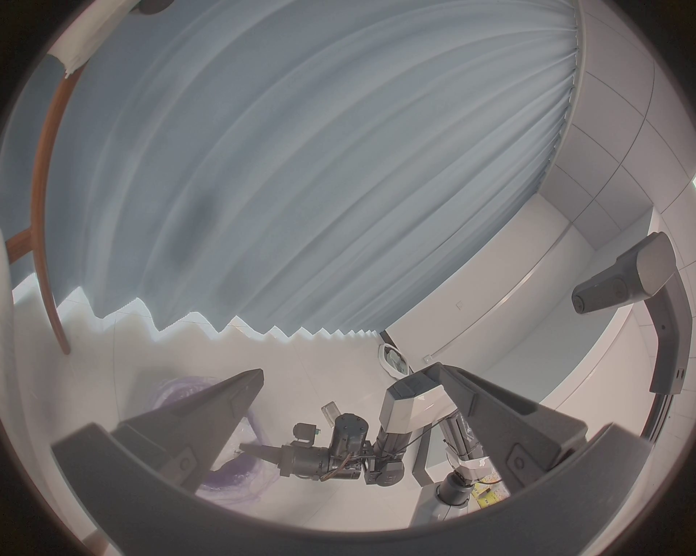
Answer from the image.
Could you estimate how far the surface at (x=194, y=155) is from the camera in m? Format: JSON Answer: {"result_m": 0.259}
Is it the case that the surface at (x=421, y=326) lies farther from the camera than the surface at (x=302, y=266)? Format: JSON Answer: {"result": true}
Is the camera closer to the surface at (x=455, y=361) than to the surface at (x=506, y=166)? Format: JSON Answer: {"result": false}
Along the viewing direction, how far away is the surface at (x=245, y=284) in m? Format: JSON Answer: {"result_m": 0.556}
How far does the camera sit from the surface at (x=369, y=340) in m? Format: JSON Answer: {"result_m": 1.872}
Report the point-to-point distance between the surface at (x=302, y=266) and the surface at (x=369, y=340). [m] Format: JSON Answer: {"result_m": 1.426}
